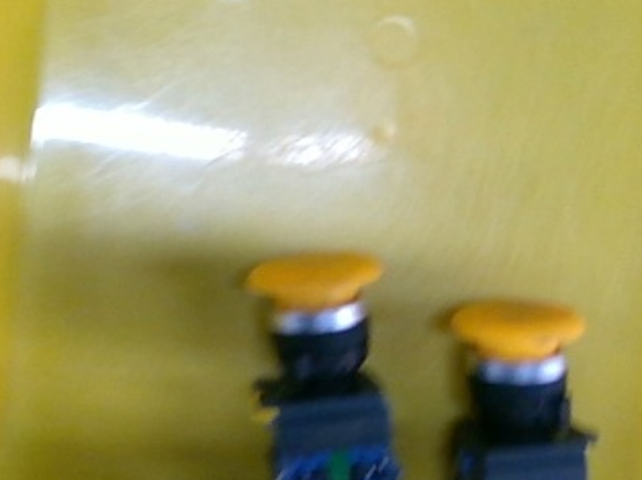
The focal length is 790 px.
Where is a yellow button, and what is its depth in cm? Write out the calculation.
Pixel: (508, 329)
Edges: (454, 330), (583, 330)
Size in pixels = 583 - 454 = 129 px
Real size ≈ 3.7 cm
Distance = focal length * real size / size in pixels = 790 * 3.7 / 129 = 22.7 cm
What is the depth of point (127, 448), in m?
0.246
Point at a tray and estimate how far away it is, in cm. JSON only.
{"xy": [475, 7], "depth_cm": 25.3}
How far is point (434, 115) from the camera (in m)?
0.253
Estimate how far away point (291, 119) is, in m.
0.248
